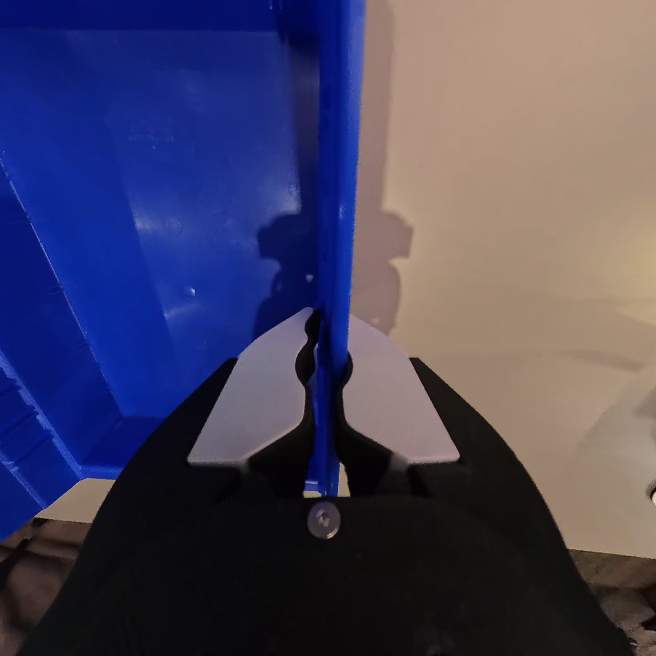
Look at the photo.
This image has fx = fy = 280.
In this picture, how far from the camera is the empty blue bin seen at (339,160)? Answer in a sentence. In camera coordinates, the empty blue bin seen at (339,160) has a depth of 7.5 centimetres.
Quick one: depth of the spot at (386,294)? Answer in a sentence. Seen from the camera, the spot at (386,294) lies at a depth of 19.1 centimetres.
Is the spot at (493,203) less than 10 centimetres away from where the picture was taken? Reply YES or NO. NO
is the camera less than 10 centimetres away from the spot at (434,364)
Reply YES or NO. NO
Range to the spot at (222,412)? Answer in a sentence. From where the picture was taken, the spot at (222,412) is about 7.6 centimetres away.
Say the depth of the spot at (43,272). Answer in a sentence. The distance between the lens and the spot at (43,272) is 18.5 centimetres.
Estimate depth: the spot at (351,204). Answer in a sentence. Relative to the camera, the spot at (351,204) sits at a depth of 7.8 centimetres.
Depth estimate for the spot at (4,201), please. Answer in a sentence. As far as I can tell, the spot at (4,201) is 16.2 centimetres from the camera.
